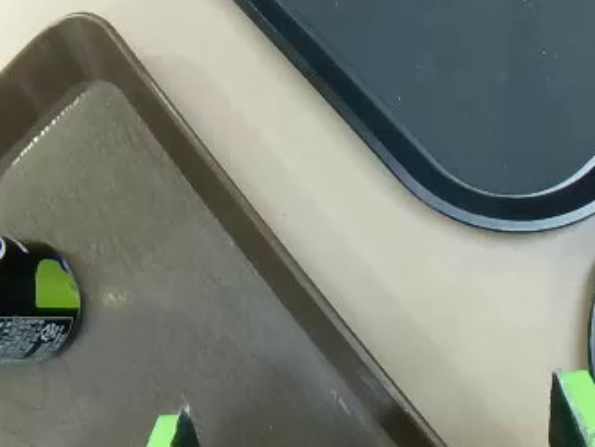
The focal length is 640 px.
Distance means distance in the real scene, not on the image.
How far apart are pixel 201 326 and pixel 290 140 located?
0.083 metres

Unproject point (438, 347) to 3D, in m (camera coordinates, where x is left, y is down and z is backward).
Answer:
(-0.053, 0.047, -0.237)

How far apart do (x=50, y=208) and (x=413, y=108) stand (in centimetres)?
16.5

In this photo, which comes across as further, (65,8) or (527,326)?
(65,8)

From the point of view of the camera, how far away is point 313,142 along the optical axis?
0.843ft

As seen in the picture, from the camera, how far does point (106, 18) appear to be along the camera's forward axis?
286mm

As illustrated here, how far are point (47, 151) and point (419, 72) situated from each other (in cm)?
16.9

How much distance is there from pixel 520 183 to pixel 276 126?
0.329 ft

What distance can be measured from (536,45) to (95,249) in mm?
203

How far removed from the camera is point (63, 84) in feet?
0.925

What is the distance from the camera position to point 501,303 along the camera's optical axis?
234 mm

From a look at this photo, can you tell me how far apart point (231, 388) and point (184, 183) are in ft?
0.282

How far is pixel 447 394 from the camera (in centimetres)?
23.4

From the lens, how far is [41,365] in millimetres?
271

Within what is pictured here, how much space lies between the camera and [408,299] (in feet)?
0.792

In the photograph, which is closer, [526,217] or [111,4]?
[526,217]

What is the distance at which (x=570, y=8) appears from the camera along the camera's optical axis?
23.8 cm

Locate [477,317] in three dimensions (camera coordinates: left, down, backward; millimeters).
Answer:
(-68, 35, -235)

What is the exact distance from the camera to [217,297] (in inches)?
10.06

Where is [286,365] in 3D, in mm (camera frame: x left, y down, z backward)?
(4, 55, -246)

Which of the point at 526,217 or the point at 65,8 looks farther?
the point at 65,8
